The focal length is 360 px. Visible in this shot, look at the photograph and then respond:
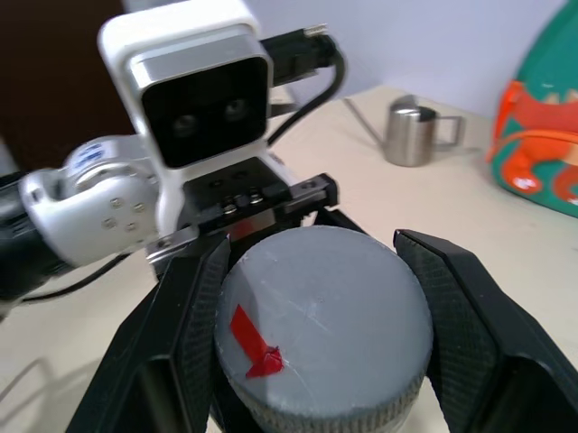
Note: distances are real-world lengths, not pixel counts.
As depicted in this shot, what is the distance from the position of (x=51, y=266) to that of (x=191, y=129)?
0.133 metres

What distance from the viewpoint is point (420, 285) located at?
88mm

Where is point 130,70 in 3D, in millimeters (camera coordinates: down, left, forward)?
(-42, 45, 103)

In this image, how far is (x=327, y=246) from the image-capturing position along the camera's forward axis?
0.310 feet

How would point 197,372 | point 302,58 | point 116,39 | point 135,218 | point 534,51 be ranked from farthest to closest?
point 534,51 → point 135,218 → point 302,58 → point 116,39 → point 197,372

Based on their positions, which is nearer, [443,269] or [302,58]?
[443,269]

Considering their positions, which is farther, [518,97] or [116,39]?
[518,97]

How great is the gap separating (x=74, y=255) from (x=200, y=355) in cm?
15.7

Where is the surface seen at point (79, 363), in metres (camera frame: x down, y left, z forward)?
(0.130, 0.182, 0.311)

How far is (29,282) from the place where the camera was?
195mm

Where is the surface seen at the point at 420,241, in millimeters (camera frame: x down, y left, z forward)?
(6, -34, 91)

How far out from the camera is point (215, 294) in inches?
3.32

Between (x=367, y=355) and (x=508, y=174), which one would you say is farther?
(x=508, y=174)

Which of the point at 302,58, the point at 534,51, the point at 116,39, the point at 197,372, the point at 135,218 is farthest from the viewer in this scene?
the point at 534,51

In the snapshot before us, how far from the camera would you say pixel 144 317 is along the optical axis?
0.214 ft

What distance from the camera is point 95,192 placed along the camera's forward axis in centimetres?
18.5

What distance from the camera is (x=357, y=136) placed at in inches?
25.87

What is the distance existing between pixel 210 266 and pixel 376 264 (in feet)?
0.133

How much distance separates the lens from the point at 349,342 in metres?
0.075

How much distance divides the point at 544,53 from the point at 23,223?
55.4 cm

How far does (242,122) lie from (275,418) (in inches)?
3.94

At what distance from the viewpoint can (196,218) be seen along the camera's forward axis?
0.131 metres
